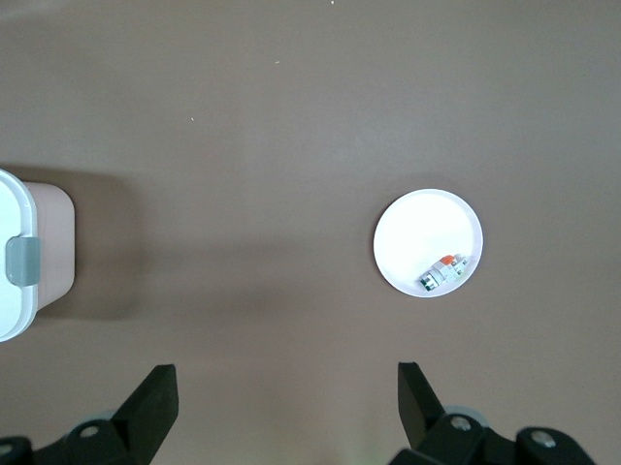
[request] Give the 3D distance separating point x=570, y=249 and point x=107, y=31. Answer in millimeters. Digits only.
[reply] 858
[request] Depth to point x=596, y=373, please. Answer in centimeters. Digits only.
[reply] 67.9
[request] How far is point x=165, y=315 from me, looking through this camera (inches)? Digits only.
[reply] 25.8
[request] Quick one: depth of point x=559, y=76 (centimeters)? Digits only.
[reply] 61.5
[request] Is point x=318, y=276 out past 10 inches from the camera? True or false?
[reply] true
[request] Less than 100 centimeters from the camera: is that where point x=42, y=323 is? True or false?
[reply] true
